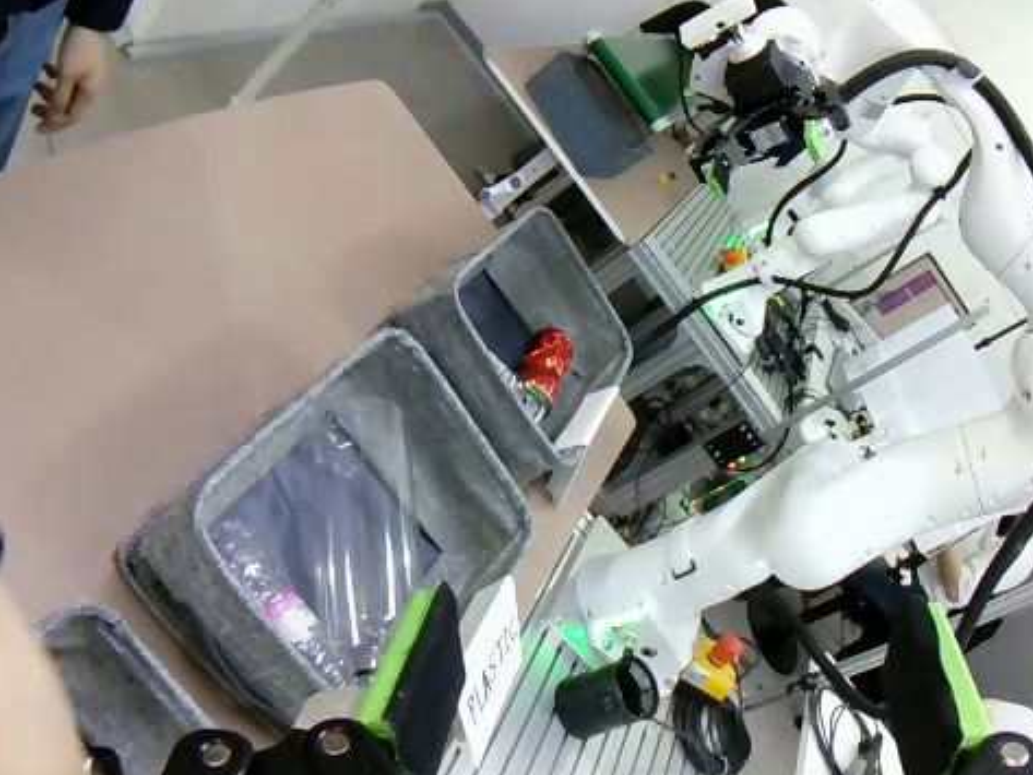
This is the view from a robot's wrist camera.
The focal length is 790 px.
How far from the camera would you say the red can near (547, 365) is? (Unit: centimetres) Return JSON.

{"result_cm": 86.5}

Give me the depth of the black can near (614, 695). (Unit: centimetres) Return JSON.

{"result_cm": 89.3}

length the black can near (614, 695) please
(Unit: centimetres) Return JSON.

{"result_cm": 12.5}

